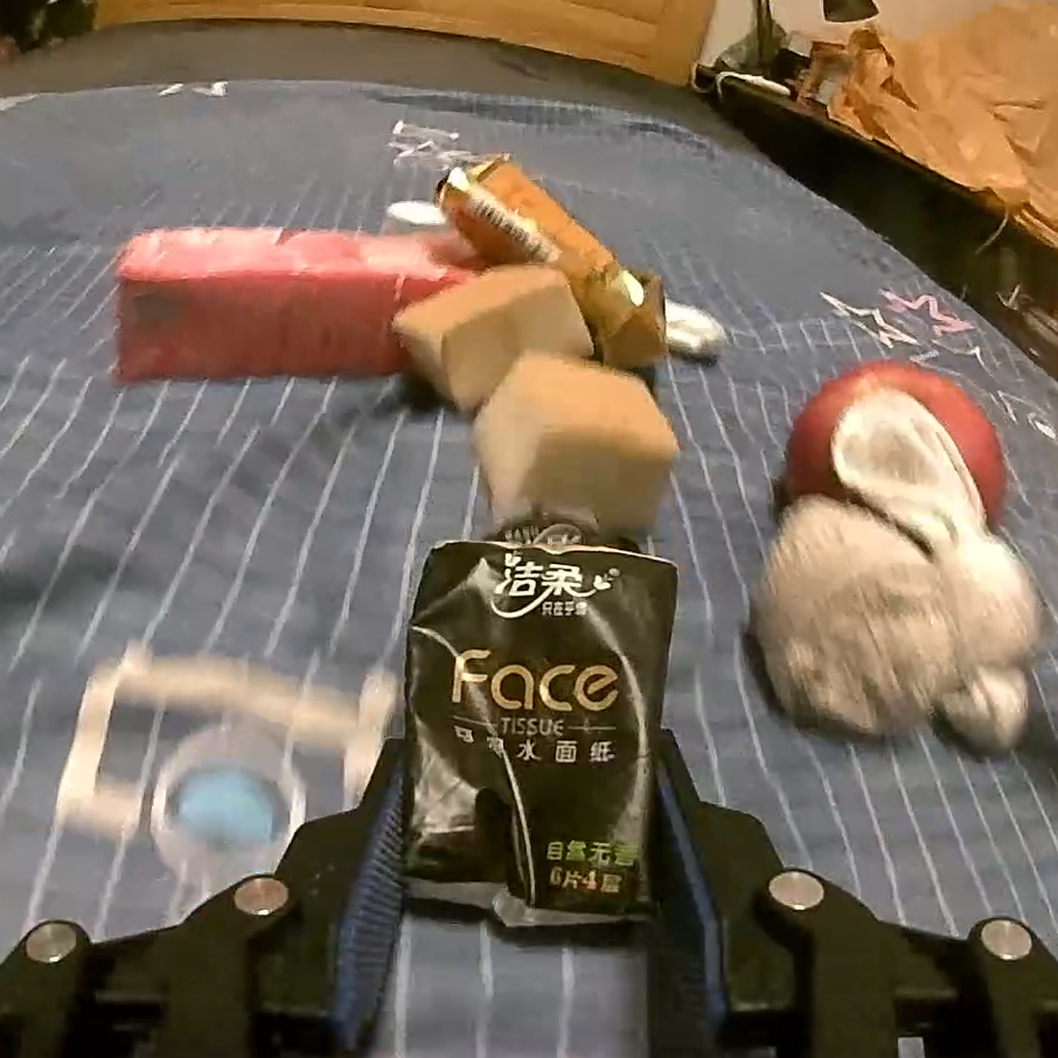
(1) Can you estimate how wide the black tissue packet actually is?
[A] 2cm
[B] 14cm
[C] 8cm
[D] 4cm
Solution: D
